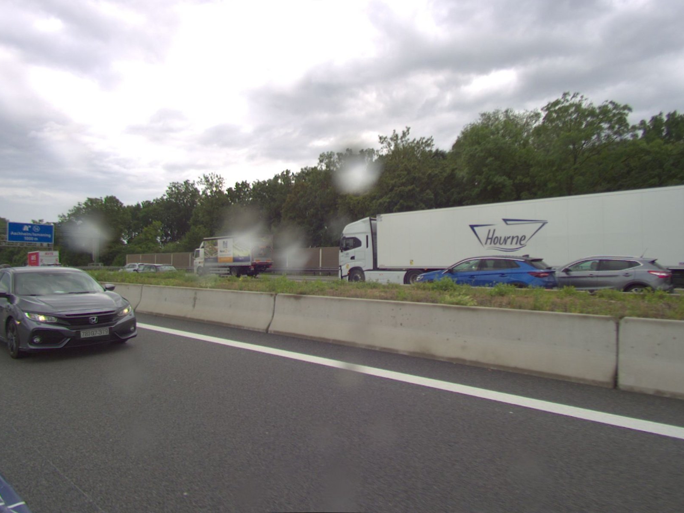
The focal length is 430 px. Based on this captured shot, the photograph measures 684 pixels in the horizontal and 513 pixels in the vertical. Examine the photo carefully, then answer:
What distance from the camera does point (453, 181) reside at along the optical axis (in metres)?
42.4

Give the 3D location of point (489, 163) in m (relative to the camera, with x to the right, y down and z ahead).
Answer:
(12.18, -7.51, 36.06)

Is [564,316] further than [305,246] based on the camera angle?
No

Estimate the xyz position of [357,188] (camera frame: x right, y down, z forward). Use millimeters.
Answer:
(1541, -6861, 44355)

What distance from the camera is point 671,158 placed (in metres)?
30.9

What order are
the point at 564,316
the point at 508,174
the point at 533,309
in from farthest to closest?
the point at 508,174
the point at 533,309
the point at 564,316

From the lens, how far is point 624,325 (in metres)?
5.17

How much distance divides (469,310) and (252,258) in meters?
32.3

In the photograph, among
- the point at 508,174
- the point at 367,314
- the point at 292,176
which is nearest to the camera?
the point at 367,314

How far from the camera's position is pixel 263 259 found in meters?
36.9

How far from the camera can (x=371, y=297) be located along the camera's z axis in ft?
28.4

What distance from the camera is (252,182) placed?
78.7 metres

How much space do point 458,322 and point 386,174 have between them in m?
39.3

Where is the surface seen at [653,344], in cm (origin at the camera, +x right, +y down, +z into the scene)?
(349, 96, 498)

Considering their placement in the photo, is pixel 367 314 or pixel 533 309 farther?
pixel 367 314

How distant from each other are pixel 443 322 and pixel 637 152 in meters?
34.2

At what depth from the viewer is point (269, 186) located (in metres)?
72.6

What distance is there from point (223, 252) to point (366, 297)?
110 ft

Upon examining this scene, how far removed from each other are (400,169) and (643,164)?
2138cm

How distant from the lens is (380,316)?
718cm

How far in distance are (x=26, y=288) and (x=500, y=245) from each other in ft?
57.2

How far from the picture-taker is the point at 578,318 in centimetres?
541

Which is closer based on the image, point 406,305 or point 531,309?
point 531,309
